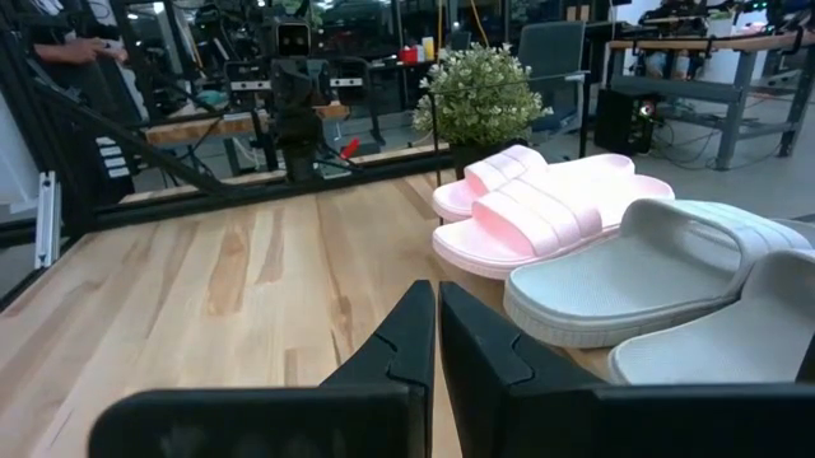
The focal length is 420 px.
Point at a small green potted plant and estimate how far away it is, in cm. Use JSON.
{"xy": [488, 107], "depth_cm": 59.0}
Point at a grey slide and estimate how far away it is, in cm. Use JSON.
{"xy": [592, 298], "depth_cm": 27.1}
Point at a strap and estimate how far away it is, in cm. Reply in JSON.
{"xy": [655, 218], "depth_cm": 32.4}
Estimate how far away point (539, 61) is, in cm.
335.2
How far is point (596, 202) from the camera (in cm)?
36.3
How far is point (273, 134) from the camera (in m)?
0.695
